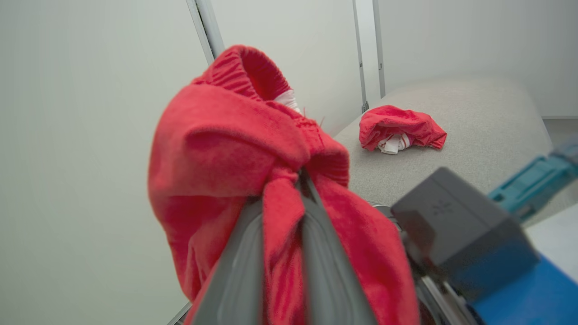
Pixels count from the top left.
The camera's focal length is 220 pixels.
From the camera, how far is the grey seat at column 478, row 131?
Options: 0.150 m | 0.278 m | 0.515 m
0.515 m
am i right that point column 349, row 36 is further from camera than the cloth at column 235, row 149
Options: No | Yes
Yes
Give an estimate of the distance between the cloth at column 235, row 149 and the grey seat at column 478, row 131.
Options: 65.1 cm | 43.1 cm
65.1 cm
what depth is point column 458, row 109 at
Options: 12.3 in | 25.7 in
25.7 in
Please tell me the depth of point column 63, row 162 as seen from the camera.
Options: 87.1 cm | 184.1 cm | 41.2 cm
41.2 cm
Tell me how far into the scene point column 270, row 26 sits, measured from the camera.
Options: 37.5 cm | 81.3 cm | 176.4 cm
81.3 cm
